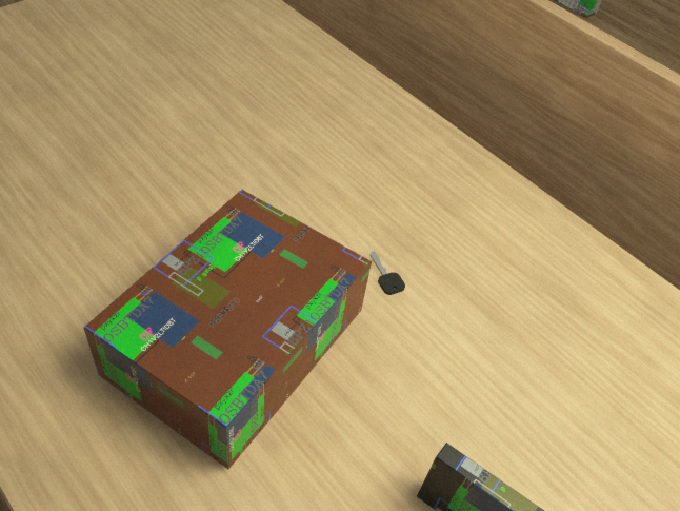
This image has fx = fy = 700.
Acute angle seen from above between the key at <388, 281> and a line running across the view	65°
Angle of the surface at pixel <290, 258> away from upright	90°
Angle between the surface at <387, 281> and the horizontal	1°
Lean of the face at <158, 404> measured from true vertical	0°
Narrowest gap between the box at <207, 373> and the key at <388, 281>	0.034 m
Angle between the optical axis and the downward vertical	41°
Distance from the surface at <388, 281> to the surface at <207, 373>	0.236 m
